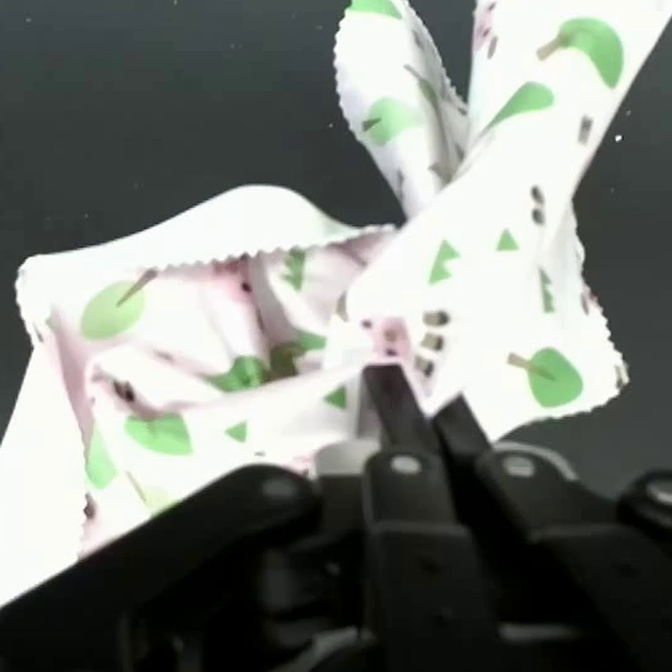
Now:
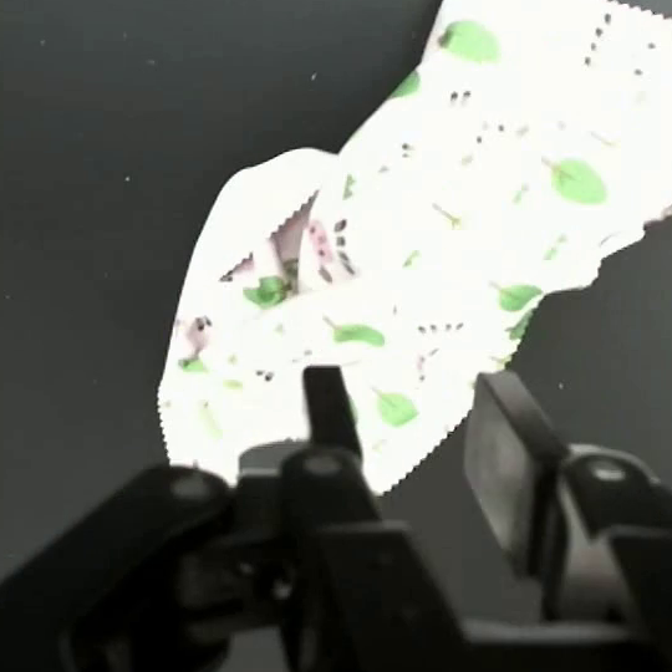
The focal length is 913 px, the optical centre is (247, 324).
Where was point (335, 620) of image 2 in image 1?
on the gripper
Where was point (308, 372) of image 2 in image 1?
moved
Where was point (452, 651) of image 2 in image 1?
on the gripper
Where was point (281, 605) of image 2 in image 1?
on the gripper
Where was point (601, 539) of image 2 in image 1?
on the gripper
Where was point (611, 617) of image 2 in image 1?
on the gripper
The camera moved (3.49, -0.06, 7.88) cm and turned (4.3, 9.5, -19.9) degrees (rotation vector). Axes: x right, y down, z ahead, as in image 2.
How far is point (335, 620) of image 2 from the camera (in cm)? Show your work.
In image 1: it moves with the camera, so can't triangulate
Estimated depth ≈ 9.0 cm
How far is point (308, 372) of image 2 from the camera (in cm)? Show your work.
In image 1: it moved, so can't triangulate
Estimated depth ≈ 16.3 cm
